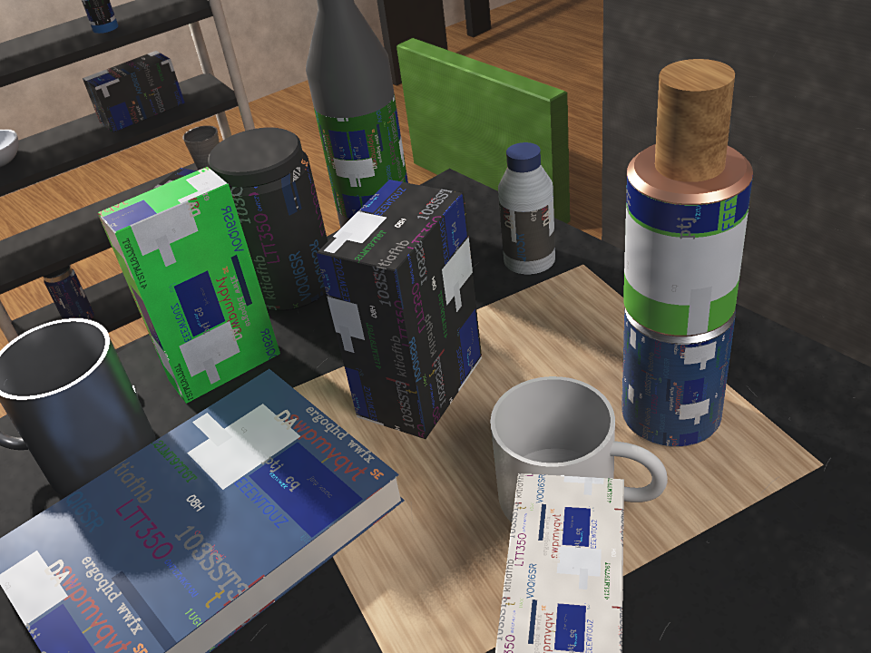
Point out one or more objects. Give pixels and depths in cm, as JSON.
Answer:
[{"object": "jar", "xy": [276, 212], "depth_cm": 76.2}, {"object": "box", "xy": [404, 305], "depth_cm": 60.5}]

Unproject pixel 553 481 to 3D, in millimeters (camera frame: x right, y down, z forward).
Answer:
(73, 96, 547)

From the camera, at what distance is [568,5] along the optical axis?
3.519m

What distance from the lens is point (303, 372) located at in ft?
2.515

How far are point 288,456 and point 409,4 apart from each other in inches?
104.29

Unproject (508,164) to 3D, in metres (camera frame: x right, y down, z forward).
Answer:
(0.064, -0.143, 0.782)

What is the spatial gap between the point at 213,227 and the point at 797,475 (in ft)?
1.534

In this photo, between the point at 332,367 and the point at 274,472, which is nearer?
the point at 274,472

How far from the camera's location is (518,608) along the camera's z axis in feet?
1.585

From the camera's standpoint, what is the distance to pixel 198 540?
1.976 feet

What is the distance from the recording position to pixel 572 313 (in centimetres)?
78.4

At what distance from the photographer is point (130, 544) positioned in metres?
0.606

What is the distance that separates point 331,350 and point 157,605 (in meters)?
0.282

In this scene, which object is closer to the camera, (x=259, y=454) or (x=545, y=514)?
(x=545, y=514)

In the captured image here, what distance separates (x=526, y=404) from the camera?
0.628m

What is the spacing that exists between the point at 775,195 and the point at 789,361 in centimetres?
37.8

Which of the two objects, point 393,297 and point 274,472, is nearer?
point 393,297

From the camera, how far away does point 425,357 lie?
65.3 centimetres
